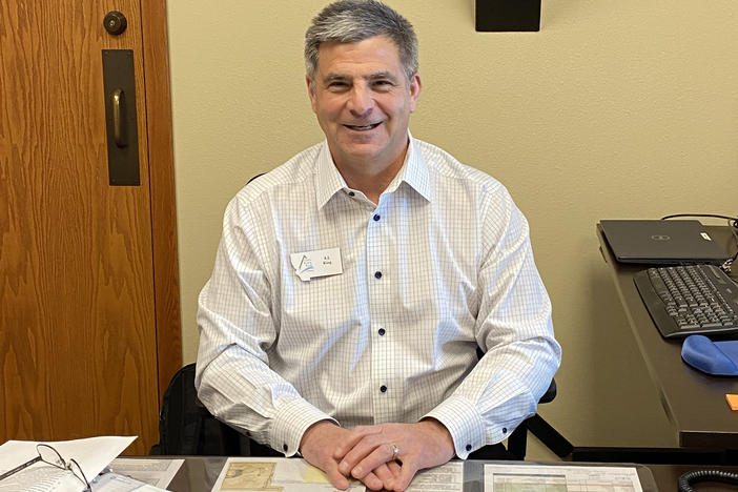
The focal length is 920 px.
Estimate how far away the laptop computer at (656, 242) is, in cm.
217.2
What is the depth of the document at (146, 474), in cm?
131.5
